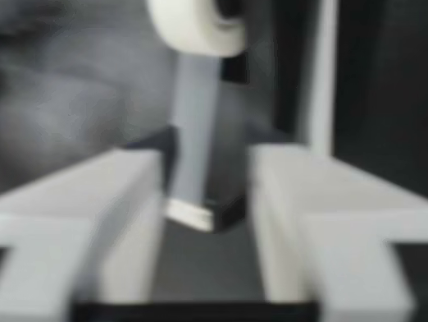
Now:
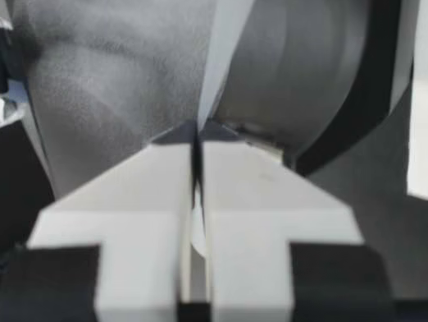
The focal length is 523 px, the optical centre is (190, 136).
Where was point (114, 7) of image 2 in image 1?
[66, 79]
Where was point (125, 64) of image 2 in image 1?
[74, 128]
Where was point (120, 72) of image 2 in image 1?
[68, 135]
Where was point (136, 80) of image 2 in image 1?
[83, 142]
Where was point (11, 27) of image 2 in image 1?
out of view
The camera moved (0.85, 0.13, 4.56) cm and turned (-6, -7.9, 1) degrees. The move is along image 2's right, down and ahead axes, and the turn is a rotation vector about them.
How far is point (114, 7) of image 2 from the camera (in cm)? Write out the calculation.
Match in image 1: (66, 79)
Lens distortion: small
Corrected for the turn = (66, 79) rotated by (6, 7.9, -1) degrees = (137, 26)
Parallax in x = 137 - 114 = 23 px
Pixels from centre = 137 - 190 = -53 px
Depth = (focal length * move right - pixels from centre * move ahead) / parallax = (523 * 0.85 - (-53) * 4.56) / 23 = (444.55 - (-241.68)) / 23 = 686.23 / 23 = 29.8 cm
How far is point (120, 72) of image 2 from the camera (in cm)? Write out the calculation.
Match in image 1: (68, 135)
Lens distortion: small
Corrected for the turn = (68, 135) rotated by (6, 7.9, -1) degrees = (141, 82)
Parallax in x = 141 - 120 = 21 px
Pixels from centre = 141 - 190 = -49 px
Depth = (focal length * move right - pixels from centre * move ahead) / parallax = (523 * 0.85 - (-49) * 4.56) / 21 = (444.55 - (-223.44)) / 21 = 667.99 / 21 = 31.8 cm
